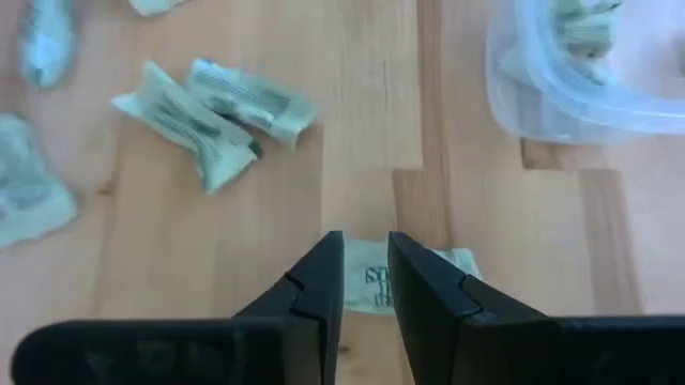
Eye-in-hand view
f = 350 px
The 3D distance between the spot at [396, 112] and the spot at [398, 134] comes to 0.01 meters.
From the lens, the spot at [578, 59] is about 0.15 meters away.
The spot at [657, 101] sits 0.16 meters from the camera.
